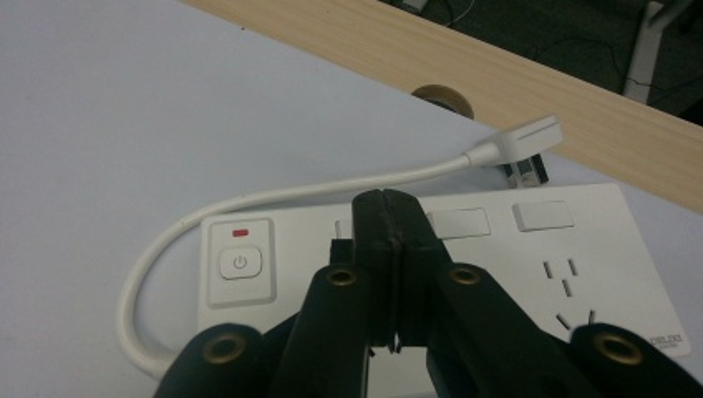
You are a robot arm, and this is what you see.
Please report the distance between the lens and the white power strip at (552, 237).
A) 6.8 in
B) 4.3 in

A

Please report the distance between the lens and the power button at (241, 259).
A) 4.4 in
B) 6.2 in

B

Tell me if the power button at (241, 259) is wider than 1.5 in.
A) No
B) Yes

A

